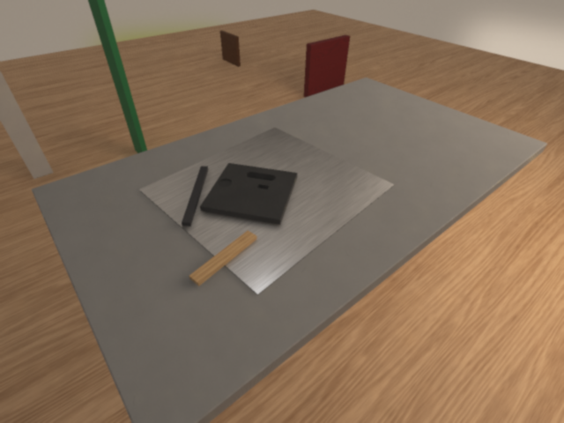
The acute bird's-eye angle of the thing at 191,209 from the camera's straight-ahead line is 0°.
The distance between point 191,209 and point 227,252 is 13 centimeters.
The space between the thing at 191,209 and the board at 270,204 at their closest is 1 centimeter.
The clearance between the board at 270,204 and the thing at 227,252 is 4 centimeters.
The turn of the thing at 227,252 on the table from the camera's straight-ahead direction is 39°.
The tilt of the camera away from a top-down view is 49°.
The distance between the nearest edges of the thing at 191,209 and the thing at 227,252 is 9 centimeters.
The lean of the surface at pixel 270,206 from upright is 90°.
